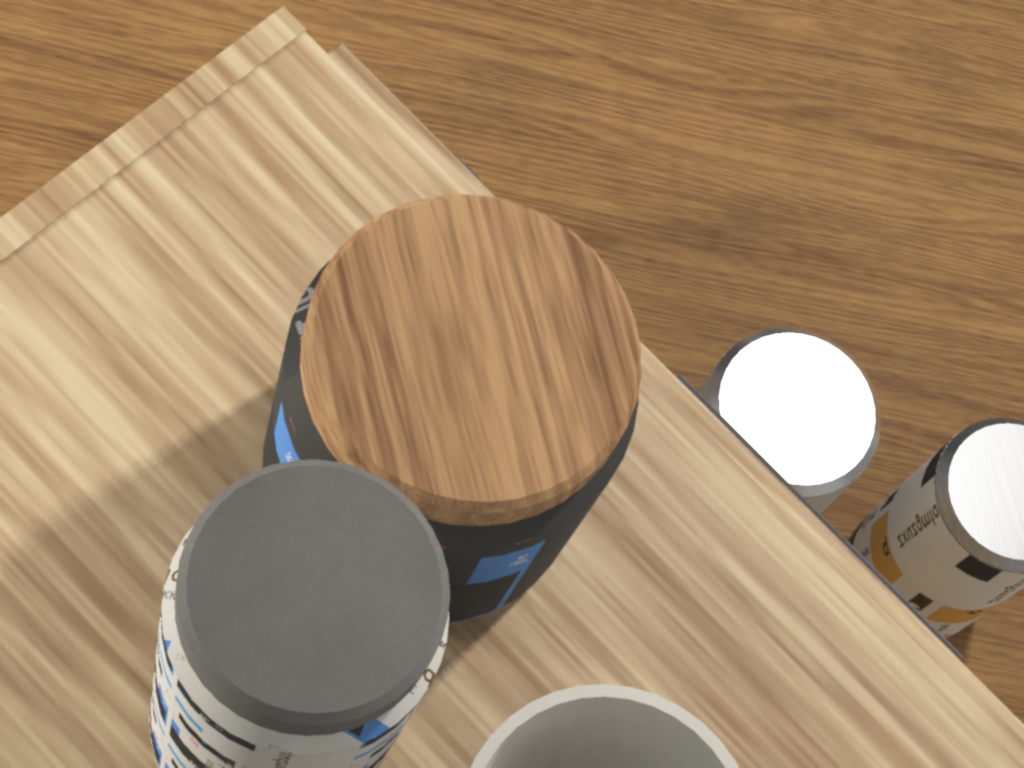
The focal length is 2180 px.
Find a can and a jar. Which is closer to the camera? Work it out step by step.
Can: at (955, 527), depth ~ 87.4 cm
Jar: at (298, 623), depth ~ 45.0 cm
Depths: 45.0 < 87.4
Answer: jar
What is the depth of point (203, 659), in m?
0.445
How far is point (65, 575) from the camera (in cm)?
58.6
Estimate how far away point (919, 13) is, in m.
1.104
